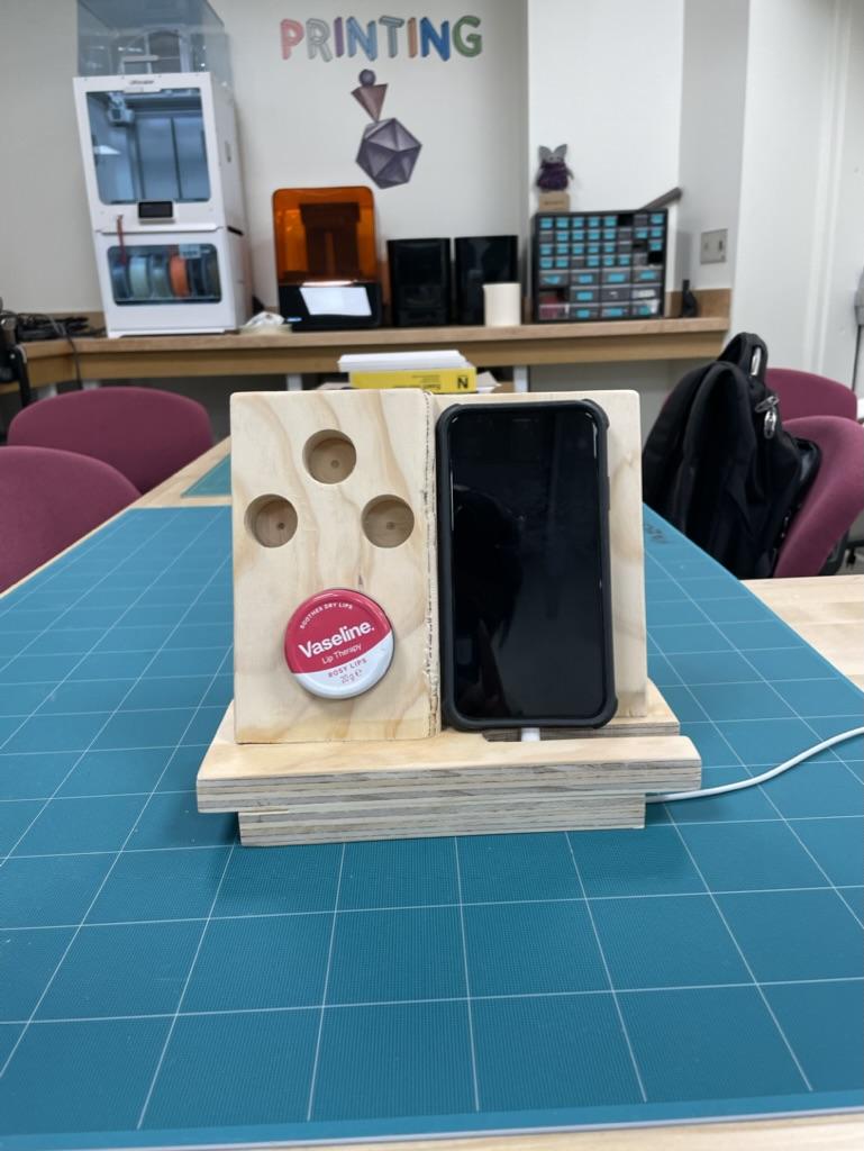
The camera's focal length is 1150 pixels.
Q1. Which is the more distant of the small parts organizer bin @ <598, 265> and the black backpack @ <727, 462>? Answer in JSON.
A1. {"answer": "small parts organizer bin"}

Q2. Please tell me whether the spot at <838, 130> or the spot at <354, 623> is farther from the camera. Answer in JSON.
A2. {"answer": "spot at <838, 130>"}

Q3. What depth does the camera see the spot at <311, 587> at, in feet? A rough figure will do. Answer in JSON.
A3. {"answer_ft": 3}

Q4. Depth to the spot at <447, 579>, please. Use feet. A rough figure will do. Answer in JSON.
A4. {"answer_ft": 3}

